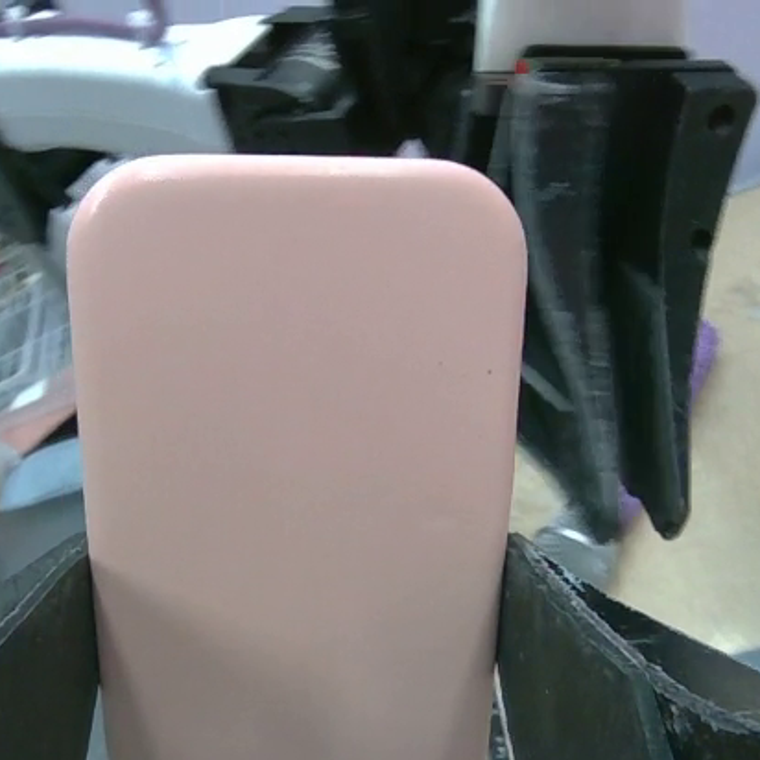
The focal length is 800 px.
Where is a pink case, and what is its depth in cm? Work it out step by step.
Pixel: (301, 285)
Endpoints: (89, 520), (508, 520)
Apparent span = 508 - 89 = 419 px
True span ≈ 6.6 cm
Distance from the camera = focal length × true span / apparent span = 800 × 6.6 / 419 = 12.6 cm
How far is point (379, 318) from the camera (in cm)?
11.9
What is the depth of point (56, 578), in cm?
11.7
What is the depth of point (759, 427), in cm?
53.3
